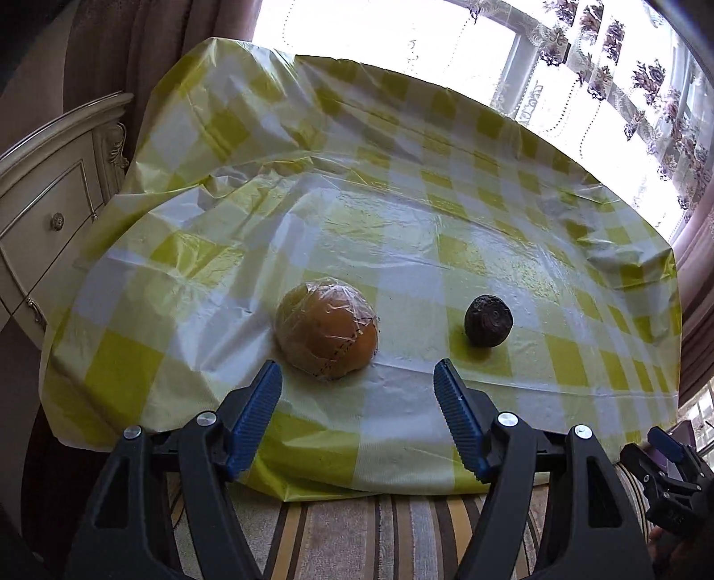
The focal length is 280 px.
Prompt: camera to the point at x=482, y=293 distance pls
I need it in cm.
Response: Roughly 24.0 centimeters.

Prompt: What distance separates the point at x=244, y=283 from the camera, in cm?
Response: 16.3 centimeters, roughly.

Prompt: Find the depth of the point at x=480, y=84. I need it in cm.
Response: 49.3 centimeters from the camera.

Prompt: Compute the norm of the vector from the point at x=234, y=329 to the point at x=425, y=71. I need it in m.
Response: Roughly 0.633 meters.

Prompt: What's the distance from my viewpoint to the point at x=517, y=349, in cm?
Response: Roughly 20.3 centimeters from the viewpoint.

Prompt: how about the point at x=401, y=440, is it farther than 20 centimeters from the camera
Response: no

